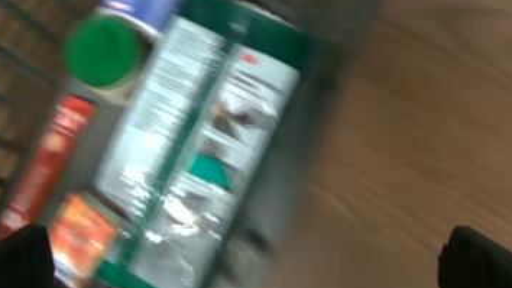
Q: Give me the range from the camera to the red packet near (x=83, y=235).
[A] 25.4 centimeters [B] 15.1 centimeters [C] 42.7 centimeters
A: [C]
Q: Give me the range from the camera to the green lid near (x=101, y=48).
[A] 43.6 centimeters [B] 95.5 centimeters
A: [A]
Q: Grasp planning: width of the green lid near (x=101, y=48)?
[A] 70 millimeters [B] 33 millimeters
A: [A]
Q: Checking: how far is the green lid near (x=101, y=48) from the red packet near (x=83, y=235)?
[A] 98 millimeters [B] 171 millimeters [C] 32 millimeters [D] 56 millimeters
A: [B]
